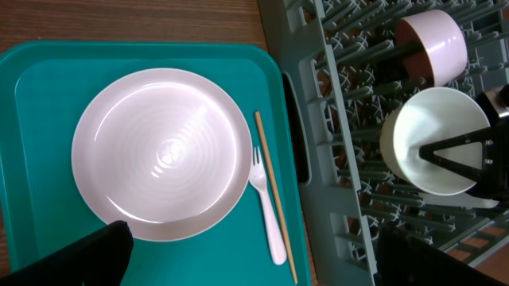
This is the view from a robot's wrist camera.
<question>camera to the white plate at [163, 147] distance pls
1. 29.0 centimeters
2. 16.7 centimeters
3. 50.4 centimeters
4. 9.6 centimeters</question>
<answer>1. 29.0 centimeters</answer>
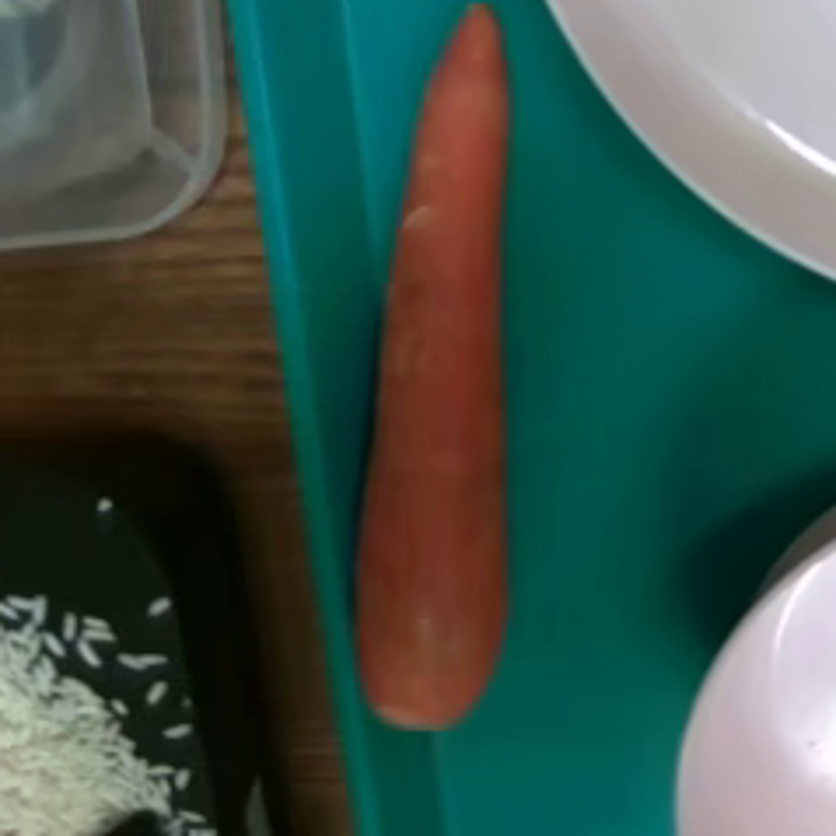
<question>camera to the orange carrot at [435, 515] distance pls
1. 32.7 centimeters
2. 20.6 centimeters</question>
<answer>2. 20.6 centimeters</answer>
